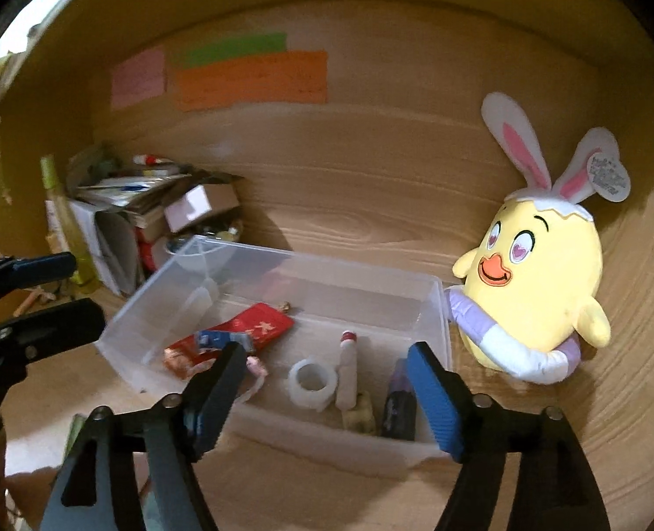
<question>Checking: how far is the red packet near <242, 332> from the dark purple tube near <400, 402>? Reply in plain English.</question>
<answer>About 16.1 centimeters, straight-line.</answer>
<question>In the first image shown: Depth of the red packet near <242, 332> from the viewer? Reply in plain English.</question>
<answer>Somewhere near 25.1 centimeters.</answer>
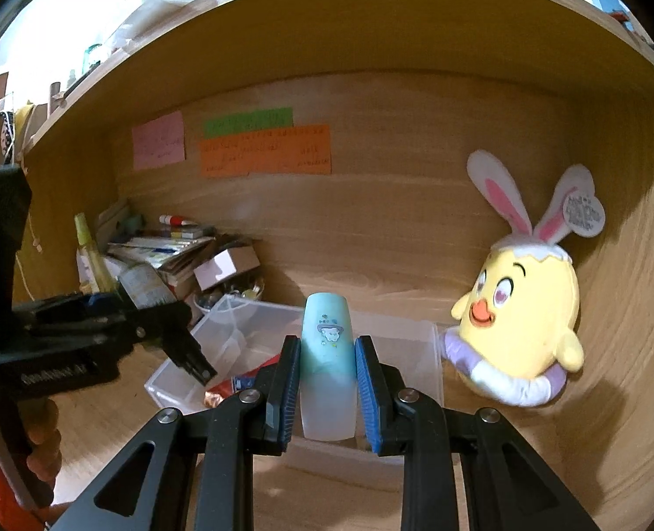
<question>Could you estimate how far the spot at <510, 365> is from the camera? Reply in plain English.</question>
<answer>Somewhere near 19.4 centimeters.</answer>
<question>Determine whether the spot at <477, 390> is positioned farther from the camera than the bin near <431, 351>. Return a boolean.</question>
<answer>false</answer>
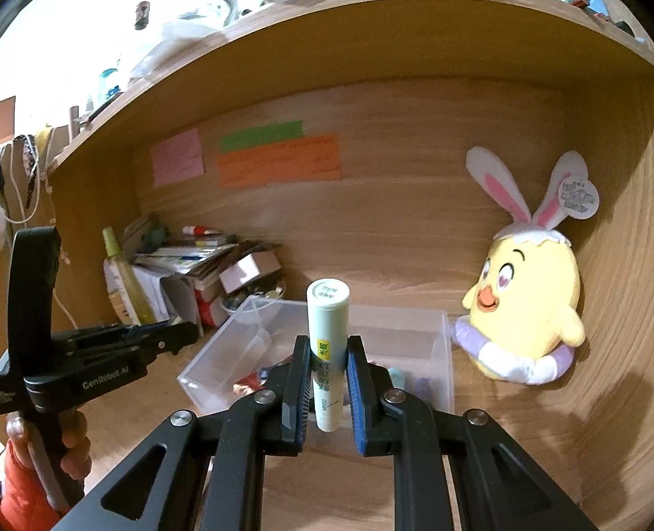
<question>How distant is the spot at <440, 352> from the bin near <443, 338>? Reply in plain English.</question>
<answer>It comes to 2.0 centimeters.</answer>
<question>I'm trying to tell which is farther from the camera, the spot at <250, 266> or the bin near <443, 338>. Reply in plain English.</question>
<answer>The spot at <250, 266> is more distant.</answer>
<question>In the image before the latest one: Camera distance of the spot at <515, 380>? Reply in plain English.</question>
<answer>Approximately 18.3 centimeters.</answer>
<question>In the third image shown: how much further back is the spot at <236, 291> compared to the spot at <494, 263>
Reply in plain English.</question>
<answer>My estimate is 15.6 centimeters.</answer>
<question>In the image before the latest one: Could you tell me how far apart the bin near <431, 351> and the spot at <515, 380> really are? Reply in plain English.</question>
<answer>Straight line: 9.6 centimeters.</answer>
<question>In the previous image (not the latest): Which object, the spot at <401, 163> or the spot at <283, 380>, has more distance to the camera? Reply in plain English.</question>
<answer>the spot at <401, 163></answer>
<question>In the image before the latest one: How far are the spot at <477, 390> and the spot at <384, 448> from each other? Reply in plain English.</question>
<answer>Around 21.9 centimeters, point to point.</answer>
